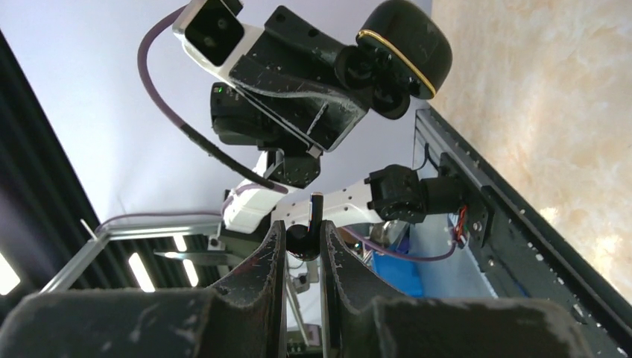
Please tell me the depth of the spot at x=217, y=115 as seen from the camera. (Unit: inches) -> 13.0
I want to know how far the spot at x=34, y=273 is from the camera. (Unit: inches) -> 77.6
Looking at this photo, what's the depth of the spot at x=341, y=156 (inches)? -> 33.5
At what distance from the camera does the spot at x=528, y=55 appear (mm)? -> 340
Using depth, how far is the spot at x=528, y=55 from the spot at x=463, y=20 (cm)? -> 18.4
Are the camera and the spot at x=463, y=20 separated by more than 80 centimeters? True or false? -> false
